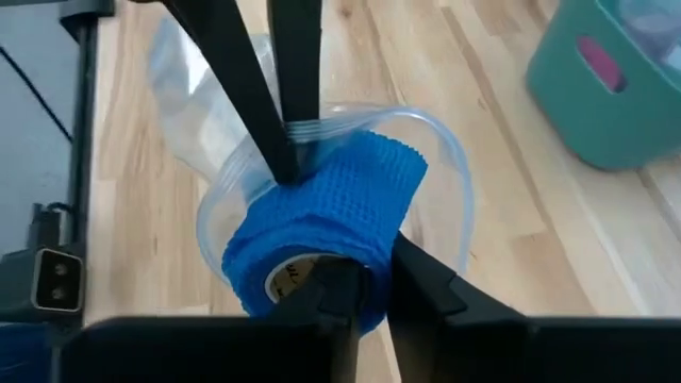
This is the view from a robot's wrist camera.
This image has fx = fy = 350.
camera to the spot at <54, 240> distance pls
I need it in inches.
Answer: 10.6 in
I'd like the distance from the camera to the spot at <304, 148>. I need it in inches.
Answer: 3.5 in
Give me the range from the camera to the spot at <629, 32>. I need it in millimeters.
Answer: 268 mm
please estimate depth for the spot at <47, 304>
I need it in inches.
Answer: 9.5 in
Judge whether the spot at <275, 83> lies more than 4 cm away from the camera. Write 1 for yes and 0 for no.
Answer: 1
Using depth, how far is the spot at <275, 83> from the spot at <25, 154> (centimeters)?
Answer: 38.4 cm
